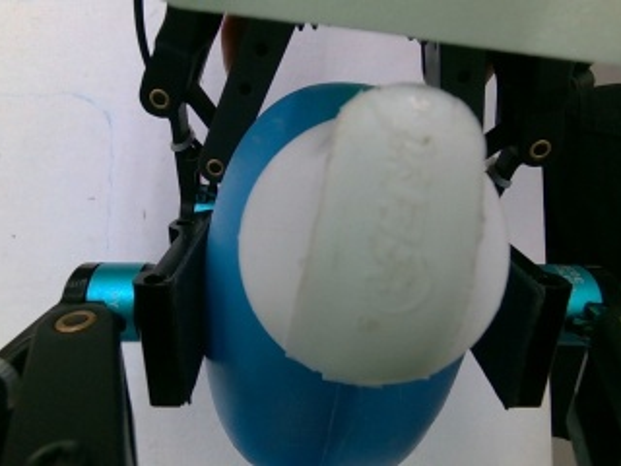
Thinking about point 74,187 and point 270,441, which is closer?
point 270,441

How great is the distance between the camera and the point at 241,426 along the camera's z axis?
90 millimetres

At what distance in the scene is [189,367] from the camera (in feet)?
0.282

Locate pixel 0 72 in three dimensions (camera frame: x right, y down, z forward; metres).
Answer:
(-0.224, -0.116, 0.294)

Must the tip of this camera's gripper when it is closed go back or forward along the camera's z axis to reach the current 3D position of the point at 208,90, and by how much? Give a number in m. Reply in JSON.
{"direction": "forward", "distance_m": 0.182}

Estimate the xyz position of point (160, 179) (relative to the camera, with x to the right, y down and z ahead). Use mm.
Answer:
(-105, -37, 290)

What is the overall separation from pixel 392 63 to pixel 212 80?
12.8cm

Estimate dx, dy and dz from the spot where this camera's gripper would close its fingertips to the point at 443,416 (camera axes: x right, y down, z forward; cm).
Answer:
(8.3, 11.4, 16.8)

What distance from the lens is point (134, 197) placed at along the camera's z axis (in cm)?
28.9

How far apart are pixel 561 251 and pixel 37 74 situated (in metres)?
0.469

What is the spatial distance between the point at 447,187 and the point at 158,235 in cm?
26.0

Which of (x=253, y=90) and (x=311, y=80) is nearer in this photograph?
(x=253, y=90)

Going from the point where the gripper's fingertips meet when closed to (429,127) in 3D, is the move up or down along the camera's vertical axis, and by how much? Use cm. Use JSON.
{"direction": "up", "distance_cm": 2.2}

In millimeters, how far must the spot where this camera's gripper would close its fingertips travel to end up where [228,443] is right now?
221

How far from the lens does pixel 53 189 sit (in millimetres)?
289

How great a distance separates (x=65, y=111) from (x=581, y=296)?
32.5 cm

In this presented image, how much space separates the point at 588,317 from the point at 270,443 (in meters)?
0.068

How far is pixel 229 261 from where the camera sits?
3.37 inches

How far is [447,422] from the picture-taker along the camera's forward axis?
0.925ft

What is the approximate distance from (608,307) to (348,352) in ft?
0.169

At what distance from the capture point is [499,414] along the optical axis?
283mm

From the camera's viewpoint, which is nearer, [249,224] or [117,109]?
[249,224]

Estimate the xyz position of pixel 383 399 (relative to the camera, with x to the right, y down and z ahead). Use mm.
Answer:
(14, 32, 83)

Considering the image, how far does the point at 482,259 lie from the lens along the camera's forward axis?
0.227 ft

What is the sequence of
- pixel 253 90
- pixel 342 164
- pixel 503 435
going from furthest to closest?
pixel 503 435 → pixel 253 90 → pixel 342 164

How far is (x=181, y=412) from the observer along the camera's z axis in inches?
11.01

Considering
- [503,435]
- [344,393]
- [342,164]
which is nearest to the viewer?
[342,164]
